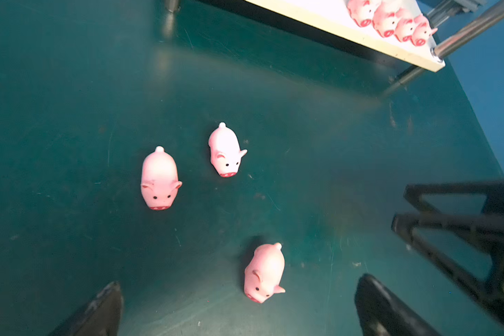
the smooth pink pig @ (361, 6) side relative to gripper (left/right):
Right.
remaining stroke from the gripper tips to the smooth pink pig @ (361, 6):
0.310 meters.
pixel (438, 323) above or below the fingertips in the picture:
Below.
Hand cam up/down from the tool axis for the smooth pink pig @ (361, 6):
Up.
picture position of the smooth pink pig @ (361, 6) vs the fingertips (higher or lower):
Higher.
